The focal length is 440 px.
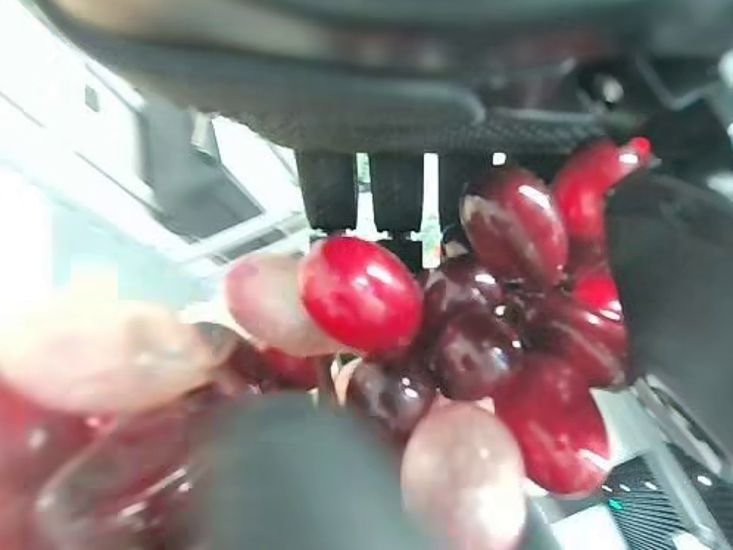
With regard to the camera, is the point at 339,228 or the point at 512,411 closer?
the point at 512,411

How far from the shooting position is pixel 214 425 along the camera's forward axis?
0.086 m

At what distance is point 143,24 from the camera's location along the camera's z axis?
5.4cm

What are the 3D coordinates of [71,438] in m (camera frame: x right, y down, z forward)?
(-0.051, 0.029, 0.086)

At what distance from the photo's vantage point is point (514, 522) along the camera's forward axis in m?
0.075

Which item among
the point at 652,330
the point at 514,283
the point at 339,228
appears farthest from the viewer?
the point at 339,228

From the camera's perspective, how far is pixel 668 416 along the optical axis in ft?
0.239

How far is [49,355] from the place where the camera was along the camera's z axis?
0.084 m

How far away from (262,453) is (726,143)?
8.3 cm

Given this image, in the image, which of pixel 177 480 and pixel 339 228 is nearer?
pixel 177 480

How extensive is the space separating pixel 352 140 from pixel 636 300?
5.6cm

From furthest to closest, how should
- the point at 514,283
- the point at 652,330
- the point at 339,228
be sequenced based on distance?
the point at 339,228, the point at 514,283, the point at 652,330

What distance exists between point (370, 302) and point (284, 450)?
0.031 meters

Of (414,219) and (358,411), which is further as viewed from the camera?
(414,219)

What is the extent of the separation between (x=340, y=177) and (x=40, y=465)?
7.9 cm

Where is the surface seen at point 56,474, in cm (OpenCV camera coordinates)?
(-5.2, 3.4, 8.3)

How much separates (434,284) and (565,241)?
31 mm

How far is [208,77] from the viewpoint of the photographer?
0.193 feet

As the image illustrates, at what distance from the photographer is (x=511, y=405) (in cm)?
8.8

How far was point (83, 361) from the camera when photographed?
84 mm

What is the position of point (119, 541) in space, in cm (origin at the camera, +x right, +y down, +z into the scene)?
(-4.2, 4.6, 8.1)

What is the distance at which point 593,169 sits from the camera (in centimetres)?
7.7
